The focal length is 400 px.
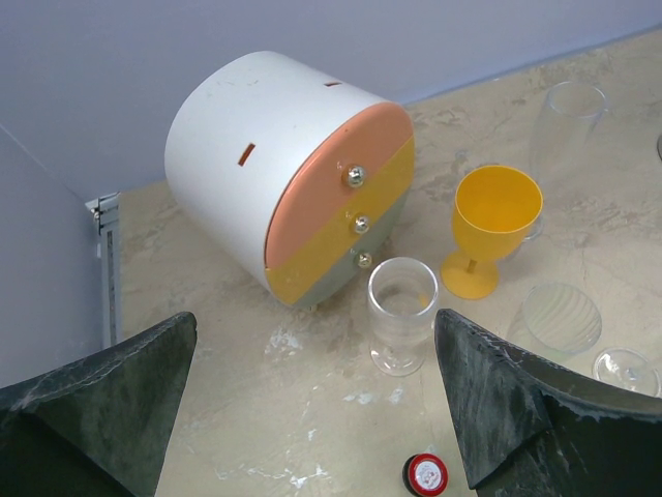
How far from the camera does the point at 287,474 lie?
0.440 m

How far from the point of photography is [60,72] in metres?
0.516

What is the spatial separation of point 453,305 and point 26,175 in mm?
608

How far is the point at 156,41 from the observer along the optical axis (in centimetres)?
52.5

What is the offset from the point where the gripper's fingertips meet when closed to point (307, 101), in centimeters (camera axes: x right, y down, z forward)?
(-1.8, -16.1, 21.7)

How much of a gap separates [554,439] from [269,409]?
0.452 m

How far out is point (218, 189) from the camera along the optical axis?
0.373 meters

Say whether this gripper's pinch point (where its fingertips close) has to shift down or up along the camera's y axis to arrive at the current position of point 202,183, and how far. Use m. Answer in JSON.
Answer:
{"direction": "up", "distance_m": 0.091}

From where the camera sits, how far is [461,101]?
70.3 cm

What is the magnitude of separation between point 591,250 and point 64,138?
29.96 inches

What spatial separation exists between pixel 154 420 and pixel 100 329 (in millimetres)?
554

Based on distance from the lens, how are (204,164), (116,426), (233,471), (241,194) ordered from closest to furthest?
(116,426) < (241,194) < (204,164) < (233,471)

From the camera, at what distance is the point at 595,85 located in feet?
2.259

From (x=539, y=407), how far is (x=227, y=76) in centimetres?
41.3

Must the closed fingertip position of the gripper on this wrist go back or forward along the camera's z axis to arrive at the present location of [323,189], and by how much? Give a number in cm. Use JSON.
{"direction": "forward", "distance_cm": 21.1}

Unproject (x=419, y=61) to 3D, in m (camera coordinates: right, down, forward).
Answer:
(0.141, -0.322, 0.676)

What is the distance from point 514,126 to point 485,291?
0.311 metres

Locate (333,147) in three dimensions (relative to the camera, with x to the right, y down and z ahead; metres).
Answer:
(-0.002, -0.088, 0.340)

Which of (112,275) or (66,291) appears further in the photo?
(112,275)

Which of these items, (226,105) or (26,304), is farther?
(26,304)

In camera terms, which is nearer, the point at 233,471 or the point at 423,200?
the point at 233,471

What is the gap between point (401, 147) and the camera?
0.433 meters

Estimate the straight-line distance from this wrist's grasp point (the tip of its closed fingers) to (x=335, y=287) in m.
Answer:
0.352

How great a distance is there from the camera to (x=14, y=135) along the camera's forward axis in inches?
21.87

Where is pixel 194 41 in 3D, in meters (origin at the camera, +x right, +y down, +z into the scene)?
(-0.192, -0.285, 0.540)

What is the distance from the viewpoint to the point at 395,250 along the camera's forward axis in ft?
1.864

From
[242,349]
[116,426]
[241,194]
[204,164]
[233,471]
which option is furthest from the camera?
[242,349]
